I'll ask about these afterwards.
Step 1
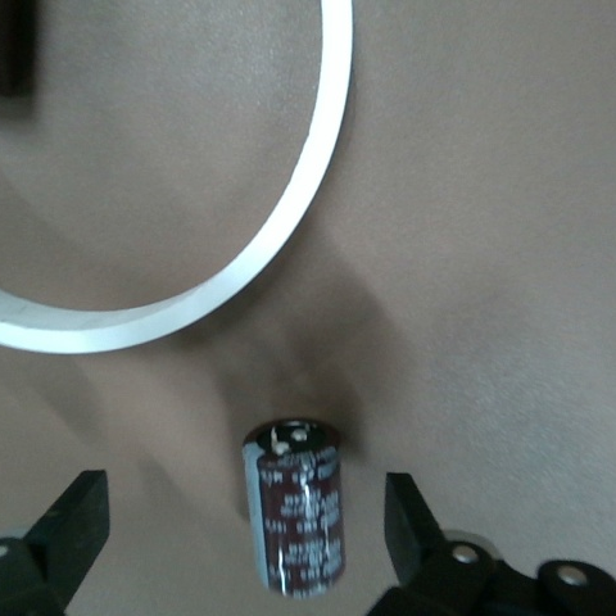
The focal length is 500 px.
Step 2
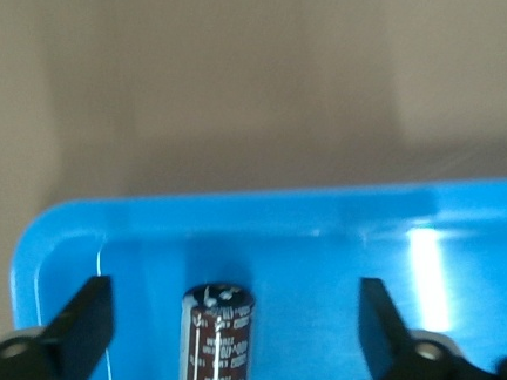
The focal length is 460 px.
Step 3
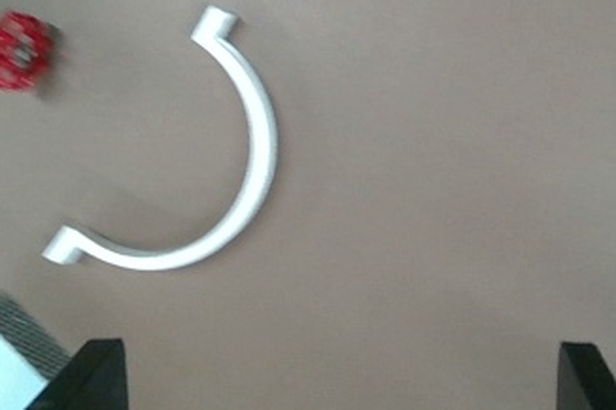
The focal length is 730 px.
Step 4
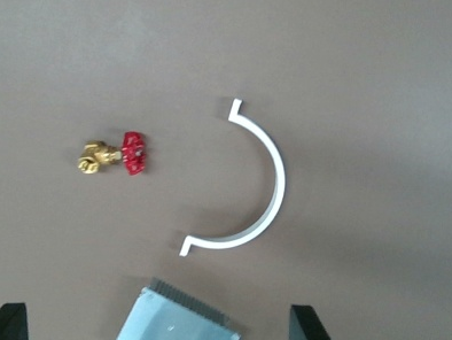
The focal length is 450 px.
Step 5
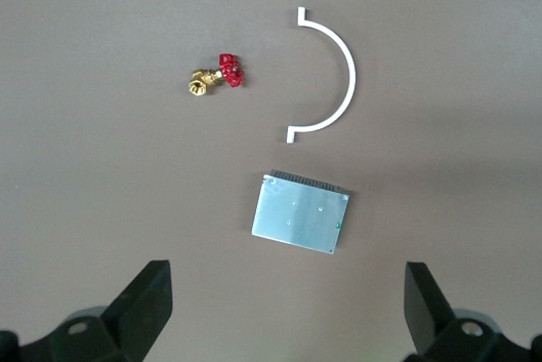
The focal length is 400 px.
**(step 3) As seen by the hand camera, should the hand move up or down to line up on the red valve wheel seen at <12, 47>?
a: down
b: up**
b

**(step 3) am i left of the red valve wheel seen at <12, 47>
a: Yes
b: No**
b

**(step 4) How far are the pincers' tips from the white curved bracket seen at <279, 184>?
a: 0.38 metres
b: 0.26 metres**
a

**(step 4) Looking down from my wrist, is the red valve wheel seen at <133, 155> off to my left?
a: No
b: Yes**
b

